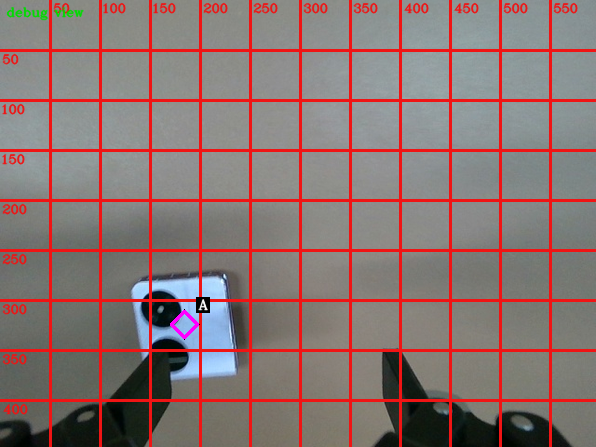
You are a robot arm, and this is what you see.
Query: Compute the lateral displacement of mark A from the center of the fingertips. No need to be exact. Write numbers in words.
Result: eight centimetres left
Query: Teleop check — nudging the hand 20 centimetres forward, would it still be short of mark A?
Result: no
